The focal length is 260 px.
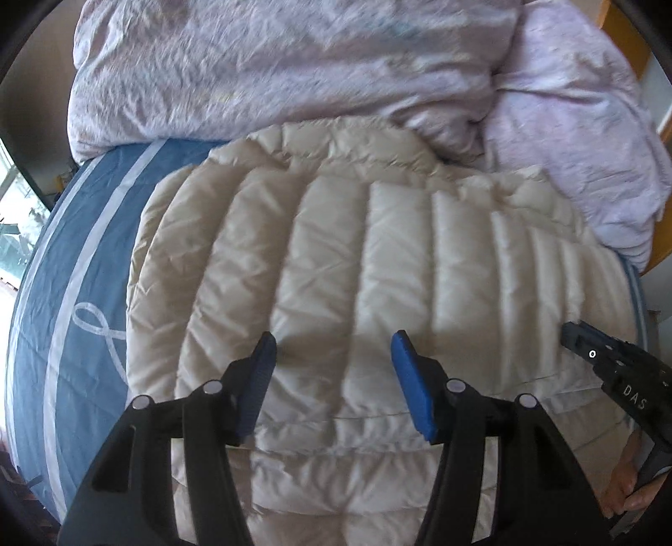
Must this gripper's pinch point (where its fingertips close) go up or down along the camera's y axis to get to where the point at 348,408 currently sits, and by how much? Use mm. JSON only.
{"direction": "down", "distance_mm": 28}

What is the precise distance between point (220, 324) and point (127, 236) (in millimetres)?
185

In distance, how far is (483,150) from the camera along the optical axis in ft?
0.80

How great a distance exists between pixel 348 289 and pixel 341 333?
0.02 meters

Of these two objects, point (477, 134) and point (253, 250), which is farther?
point (477, 134)

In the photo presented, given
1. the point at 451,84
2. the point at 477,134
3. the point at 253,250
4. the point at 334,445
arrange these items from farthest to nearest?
the point at 477,134 → the point at 451,84 → the point at 253,250 → the point at 334,445

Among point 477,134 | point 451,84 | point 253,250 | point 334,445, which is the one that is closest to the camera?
point 334,445

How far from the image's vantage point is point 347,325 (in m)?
0.12

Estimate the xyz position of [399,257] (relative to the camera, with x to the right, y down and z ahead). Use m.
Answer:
(0.035, -0.009, 0.137)

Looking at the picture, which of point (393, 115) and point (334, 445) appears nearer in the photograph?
point (334, 445)

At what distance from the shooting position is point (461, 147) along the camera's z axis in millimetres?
229

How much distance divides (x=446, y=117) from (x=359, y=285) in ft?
0.68

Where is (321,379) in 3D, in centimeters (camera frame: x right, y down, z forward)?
(-0.6, 4.9, 11.2)

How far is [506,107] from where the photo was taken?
223 mm

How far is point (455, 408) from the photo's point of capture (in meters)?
0.06

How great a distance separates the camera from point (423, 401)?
0.07 meters

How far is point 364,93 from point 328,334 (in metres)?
0.25

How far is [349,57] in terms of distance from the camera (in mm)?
210

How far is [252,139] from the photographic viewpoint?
0.530 feet

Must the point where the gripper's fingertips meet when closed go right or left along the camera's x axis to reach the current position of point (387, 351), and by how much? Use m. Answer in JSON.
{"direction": "right", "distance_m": 0.025}

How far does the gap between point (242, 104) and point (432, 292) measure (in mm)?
276

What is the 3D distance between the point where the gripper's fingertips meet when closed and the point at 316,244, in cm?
5.2

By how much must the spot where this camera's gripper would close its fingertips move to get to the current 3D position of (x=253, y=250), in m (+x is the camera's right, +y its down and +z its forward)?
(-0.043, -0.047, 0.000)

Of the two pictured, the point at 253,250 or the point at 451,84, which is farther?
the point at 451,84

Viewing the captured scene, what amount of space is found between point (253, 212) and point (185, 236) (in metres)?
0.04

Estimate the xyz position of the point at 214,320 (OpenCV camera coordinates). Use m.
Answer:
(-0.059, 0.023, 0.117)

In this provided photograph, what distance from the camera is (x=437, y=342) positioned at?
12.2cm
